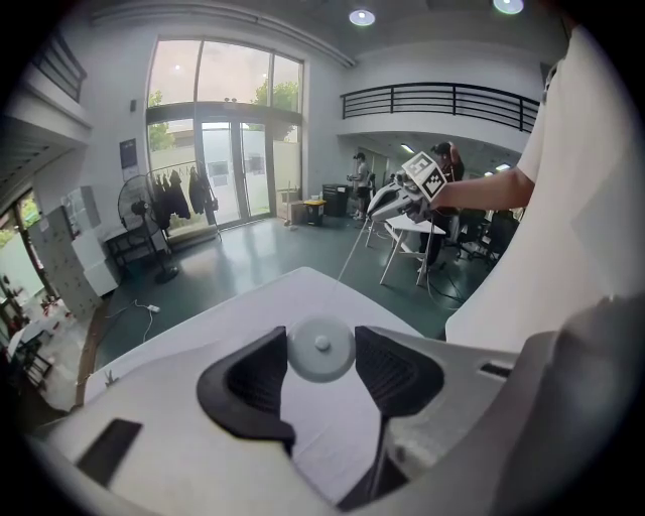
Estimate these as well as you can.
<question>Point to a small round grey tape measure, then give the depth in m. If it isn't there, say "not visible".</question>
<answer>320,350, 0.09m</answer>
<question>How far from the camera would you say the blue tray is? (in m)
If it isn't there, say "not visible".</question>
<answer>not visible</answer>
<question>The surface at 310,283 — depth? (in m)</question>
<answer>The distance between the lens and the surface at 310,283 is 0.68m.</answer>
